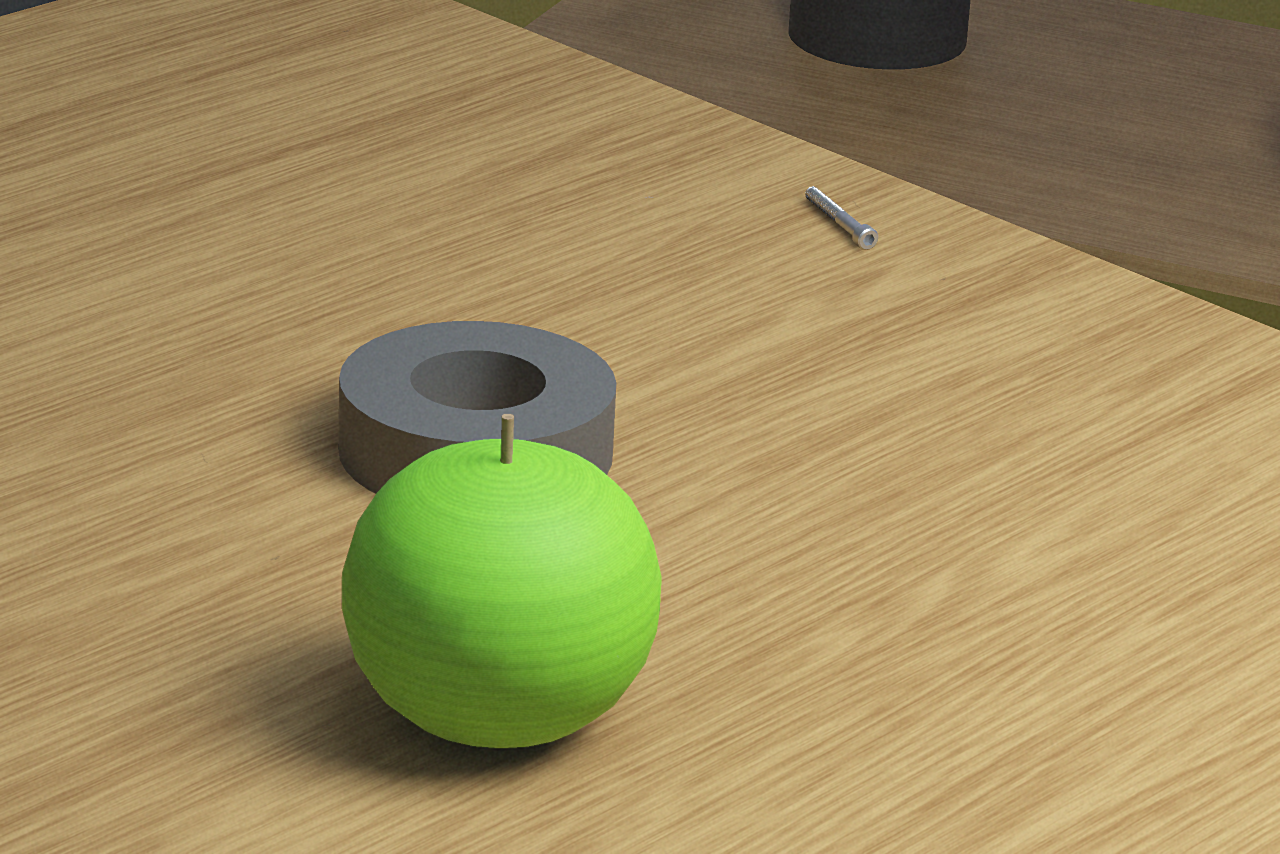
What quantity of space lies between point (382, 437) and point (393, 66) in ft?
0.890

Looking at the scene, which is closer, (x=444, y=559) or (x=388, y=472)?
(x=444, y=559)

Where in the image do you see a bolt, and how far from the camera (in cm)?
(842, 218), 105.2 cm

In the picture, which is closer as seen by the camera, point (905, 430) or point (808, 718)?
point (808, 718)

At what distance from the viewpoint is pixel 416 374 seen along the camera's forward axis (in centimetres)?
92.6

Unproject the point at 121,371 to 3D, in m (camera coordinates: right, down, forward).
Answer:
(-0.127, -0.014, 0.958)

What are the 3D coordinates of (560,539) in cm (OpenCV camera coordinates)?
(-1.6, 2.2, 77.8)

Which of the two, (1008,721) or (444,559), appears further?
(1008,721)

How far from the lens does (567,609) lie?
0.776 meters

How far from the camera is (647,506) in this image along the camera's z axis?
2.978 ft

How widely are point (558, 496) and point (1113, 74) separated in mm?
1127

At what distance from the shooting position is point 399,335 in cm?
93.9

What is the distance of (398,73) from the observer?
3.748 feet

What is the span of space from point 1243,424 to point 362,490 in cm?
22.0

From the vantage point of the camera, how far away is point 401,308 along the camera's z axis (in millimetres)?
998

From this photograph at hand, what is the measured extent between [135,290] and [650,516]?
172mm

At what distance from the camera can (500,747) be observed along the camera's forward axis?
0.797 metres

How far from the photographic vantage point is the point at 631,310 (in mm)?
1004
